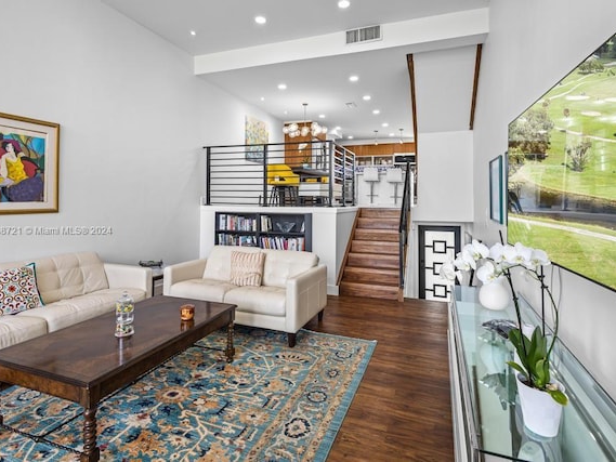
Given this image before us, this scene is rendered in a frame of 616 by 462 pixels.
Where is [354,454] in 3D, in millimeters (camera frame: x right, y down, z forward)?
(267, 1275, 1915)

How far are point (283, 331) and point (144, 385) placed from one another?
1386mm

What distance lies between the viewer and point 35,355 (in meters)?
2.05

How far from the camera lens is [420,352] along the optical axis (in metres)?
3.28

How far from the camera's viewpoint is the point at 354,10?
172 inches

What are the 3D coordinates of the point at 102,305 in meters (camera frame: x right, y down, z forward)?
(-1.99, 0.72, 3.33)

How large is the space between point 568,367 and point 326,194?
6932 mm

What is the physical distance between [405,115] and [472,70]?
4.01 m

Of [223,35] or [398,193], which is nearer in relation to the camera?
[223,35]

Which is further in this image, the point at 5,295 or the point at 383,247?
the point at 383,247

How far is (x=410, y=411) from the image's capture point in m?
2.30

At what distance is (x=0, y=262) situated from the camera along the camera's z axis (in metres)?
3.36

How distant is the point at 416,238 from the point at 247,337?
445cm

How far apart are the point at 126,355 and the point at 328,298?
3.54 metres

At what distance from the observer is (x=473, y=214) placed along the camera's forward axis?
5337 mm

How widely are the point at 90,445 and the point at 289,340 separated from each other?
1.86 m

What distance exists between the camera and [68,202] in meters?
3.96

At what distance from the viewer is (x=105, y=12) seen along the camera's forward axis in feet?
14.2

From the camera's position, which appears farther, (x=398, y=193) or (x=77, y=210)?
(x=398, y=193)

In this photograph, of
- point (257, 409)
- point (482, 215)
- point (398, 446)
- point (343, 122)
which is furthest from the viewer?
point (343, 122)

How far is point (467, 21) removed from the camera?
4269 millimetres

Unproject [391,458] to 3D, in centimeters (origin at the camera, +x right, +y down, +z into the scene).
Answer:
(47, 127, 188)

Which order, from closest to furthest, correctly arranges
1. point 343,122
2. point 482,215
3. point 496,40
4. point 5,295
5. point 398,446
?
1. point 398,446
2. point 5,295
3. point 496,40
4. point 482,215
5. point 343,122
